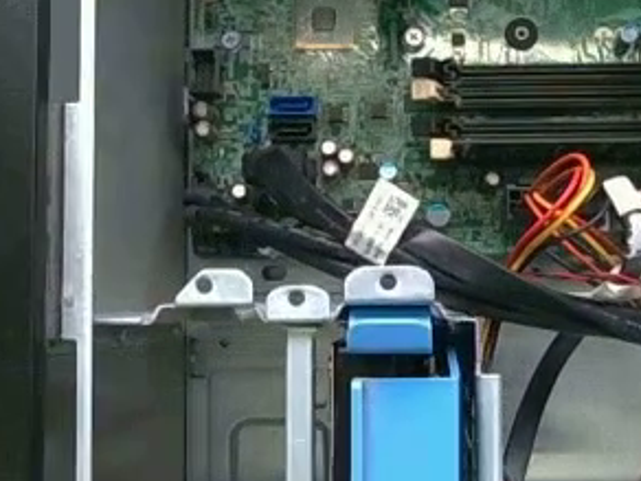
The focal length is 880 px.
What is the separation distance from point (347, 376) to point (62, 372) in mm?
53

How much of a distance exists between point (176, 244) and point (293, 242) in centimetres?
6.4

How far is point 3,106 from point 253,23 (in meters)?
0.171

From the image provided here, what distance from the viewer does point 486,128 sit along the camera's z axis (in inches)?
11.85

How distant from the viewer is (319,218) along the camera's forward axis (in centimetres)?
25.1

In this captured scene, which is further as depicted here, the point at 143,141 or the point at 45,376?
the point at 143,141

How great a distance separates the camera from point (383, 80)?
12.40 inches

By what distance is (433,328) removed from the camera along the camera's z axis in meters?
0.170

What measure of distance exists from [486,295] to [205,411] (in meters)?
0.134

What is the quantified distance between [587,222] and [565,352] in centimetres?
5.2

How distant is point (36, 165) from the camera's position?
16.3 cm

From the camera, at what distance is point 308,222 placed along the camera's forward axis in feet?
0.848

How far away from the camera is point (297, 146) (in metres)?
0.315

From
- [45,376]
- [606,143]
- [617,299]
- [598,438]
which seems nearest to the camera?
[45,376]

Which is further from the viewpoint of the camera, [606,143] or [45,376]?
[606,143]

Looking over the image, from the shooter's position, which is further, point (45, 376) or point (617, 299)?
point (617, 299)

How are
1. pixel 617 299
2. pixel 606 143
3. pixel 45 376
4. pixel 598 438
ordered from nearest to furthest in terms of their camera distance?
pixel 45 376 → pixel 617 299 → pixel 606 143 → pixel 598 438

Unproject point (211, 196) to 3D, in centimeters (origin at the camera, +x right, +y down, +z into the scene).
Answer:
(-3.4, -1.4, 28.4)

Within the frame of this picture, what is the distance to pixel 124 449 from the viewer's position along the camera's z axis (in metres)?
0.250

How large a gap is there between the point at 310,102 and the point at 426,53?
0.046 m

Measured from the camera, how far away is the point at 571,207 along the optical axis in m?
0.239

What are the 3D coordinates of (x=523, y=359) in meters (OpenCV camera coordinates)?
(0.076, 0.044, 0.318)

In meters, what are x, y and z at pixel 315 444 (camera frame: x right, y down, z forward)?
(-0.001, 0.041, 0.174)
